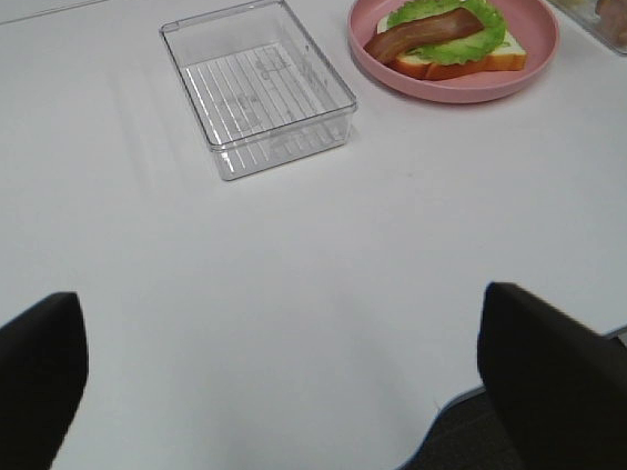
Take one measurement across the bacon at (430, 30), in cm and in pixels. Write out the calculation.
Actual size ≈ 11.6 cm
Opposite edges: (368, 52), (475, 15)
Size in the image = √((475 - 368)² + (52 - 15)²) = 113 px
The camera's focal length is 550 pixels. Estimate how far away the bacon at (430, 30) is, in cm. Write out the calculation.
Depth = focal length · actual size / size in the image = 550 · 11.6 / 113 = 56.5 cm
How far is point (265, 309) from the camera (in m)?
0.393
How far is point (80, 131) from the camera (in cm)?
52.2
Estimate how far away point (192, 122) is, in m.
0.526
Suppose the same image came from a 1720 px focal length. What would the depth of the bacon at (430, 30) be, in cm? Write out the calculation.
Depth = focal length · actual size / size in the image = 1720 · 11.6 / 113 = 176.6 cm
